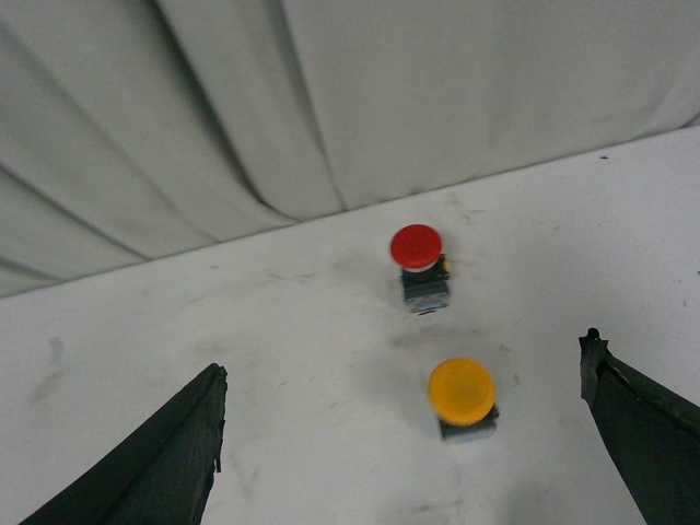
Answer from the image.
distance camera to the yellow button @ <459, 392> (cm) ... 24.6
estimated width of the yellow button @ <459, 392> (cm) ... 3.7
